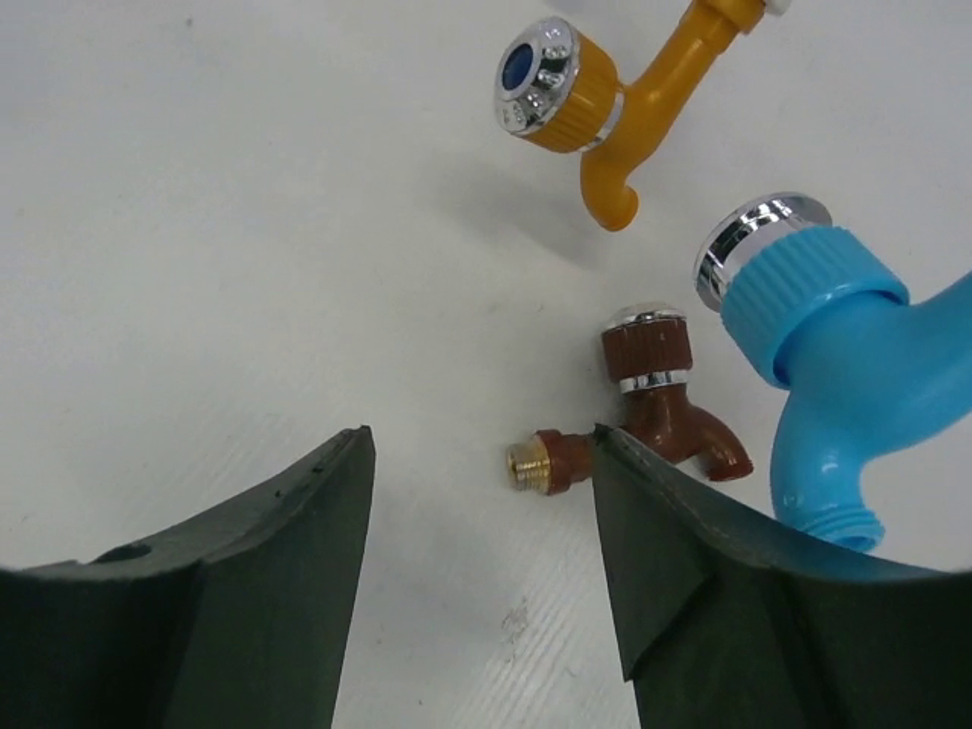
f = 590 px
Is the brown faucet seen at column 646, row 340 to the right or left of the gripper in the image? Right.
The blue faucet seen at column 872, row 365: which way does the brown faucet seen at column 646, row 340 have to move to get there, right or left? Right.
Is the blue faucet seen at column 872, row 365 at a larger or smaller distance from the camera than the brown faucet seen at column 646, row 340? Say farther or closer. Closer.
